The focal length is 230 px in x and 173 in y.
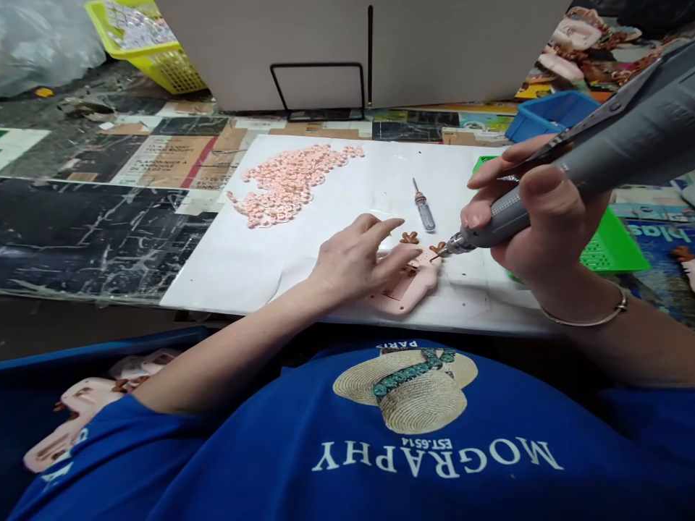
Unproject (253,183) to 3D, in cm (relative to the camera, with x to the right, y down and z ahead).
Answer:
(-14.4, -15.8, 37.6)

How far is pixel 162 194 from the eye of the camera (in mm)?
388

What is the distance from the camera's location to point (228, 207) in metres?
0.360

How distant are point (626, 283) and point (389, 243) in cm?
31.2

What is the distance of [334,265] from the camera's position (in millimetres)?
214

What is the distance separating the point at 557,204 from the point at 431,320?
0.201 meters

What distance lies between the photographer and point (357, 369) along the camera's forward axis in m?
0.200

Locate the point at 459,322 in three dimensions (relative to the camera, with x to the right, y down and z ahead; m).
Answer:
(0.131, 0.096, 0.252)

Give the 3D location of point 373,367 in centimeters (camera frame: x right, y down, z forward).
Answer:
(2.4, 12.7, 20.2)

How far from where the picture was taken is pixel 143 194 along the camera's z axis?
393mm

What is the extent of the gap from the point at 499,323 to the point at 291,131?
52.9 cm

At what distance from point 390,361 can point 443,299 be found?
0.113 metres

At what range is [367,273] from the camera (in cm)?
21.1

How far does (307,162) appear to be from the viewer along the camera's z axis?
0.380 m

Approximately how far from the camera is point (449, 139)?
394 mm

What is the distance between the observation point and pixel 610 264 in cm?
25.5

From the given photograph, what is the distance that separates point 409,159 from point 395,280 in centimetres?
28.5

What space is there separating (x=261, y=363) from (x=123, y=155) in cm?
52.1
